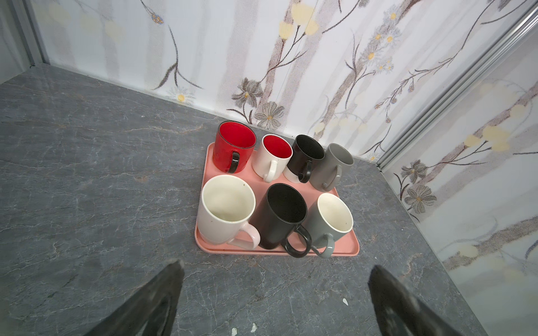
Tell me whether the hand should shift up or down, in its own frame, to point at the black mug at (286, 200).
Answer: In the end effector's frame, pointing straight at the black mug at (286, 200) requires the gripper to move down.
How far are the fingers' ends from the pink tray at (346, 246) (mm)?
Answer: The fingertips are 421 millimeters from the pink tray at (346, 246).
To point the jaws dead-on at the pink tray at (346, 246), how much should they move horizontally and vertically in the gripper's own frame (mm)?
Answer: Aligning the claw with the pink tray at (346, 246) in the gripper's frame takes 176 millimeters to the right and 279 millimeters down.
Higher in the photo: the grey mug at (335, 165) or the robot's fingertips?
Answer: The grey mug at (335, 165) is higher in the photo.
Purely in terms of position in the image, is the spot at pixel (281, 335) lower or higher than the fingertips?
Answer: In the image, the spot at pixel (281, 335) appears lower than the fingertips.
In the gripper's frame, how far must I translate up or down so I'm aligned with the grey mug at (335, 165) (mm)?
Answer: The TCP, moving up or down in the end effector's frame to center on the grey mug at (335, 165), needs to go 128 millimeters down.
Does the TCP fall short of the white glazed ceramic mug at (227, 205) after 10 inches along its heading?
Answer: No.
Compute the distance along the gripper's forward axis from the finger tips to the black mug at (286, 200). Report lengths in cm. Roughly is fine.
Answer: 24 centimeters forward.
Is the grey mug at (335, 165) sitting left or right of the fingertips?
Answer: I'm going with right.
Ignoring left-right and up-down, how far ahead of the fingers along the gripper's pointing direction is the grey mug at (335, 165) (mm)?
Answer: Something like 372 millimeters.
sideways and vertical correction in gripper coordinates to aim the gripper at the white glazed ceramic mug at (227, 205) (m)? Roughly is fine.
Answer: The sideways and vertical offset from the gripper's axis to the white glazed ceramic mug at (227, 205) is 0.08 meters to the left and 0.13 meters down.
